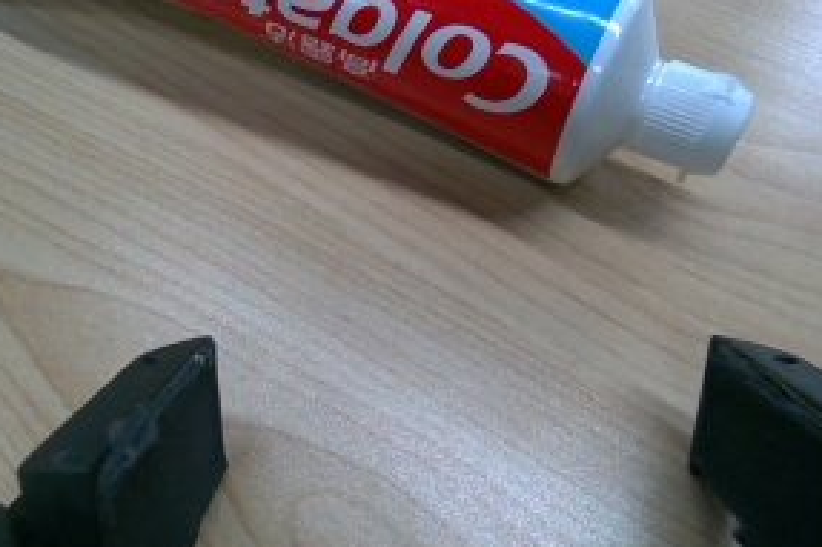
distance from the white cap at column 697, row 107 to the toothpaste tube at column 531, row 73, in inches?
1.2 inches
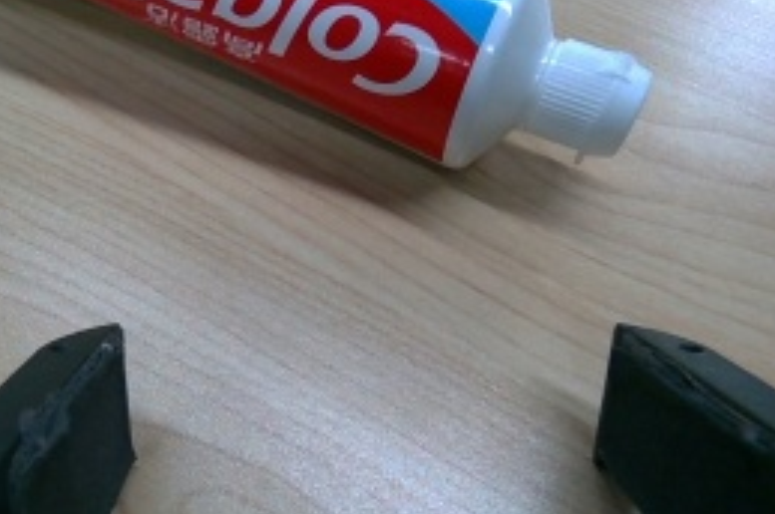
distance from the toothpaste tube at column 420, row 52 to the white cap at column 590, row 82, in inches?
1.2 inches
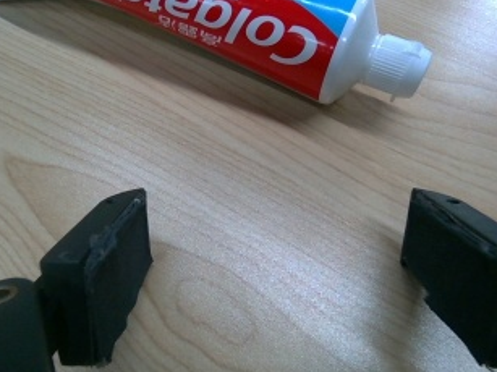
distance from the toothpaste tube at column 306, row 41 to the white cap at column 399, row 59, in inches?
1.2 inches
